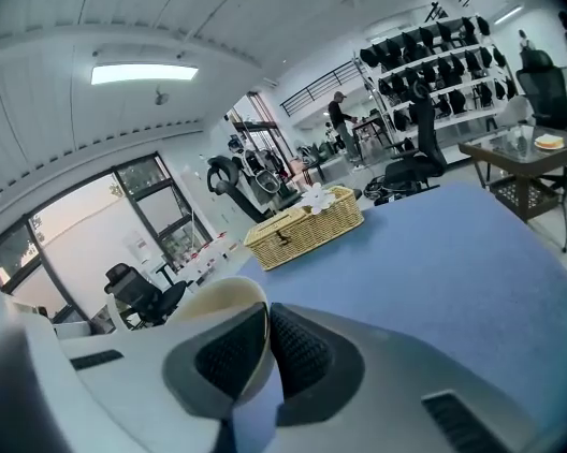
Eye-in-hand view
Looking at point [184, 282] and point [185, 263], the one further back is point [185, 263].
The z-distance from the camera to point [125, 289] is 4.3 feet.
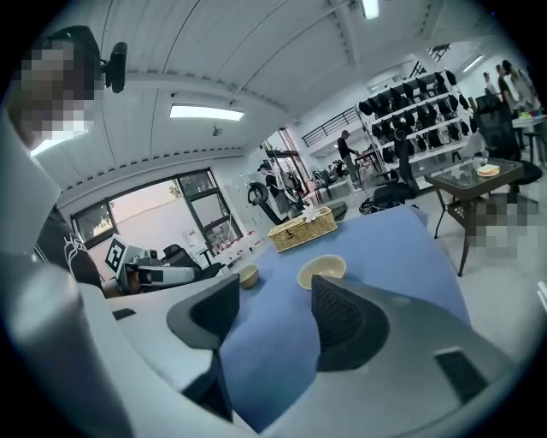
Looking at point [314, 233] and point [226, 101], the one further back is point [226, 101].
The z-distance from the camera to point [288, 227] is 1.9 feet.
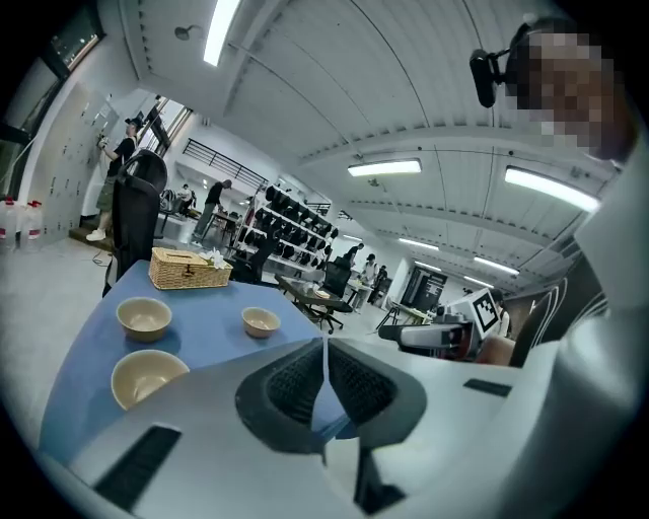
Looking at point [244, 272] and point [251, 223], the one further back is point [251, 223].
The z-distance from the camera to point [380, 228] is 15.9 feet.
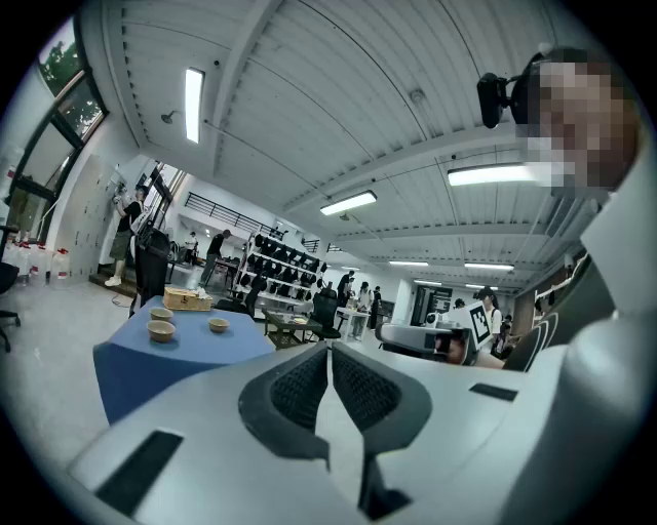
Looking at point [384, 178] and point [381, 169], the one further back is point [384, 178].
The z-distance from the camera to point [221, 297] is 10.6 feet.
